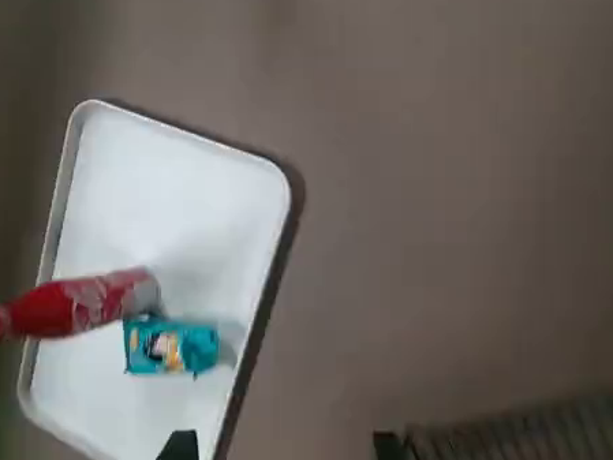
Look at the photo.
Along the viewing direction, how far away is the spot at (432, 194)? Answer in a sentence.
Answer: The depth is 42.8 cm.
Where along the depth axis is the spot at (240, 407), counting from the camera? Tell me briefly.
Answer: 50.9 cm or so.
How far does the camera sit from the spot at (437, 411)? Tell me briefly.
Answer: Roughly 43.4 cm.
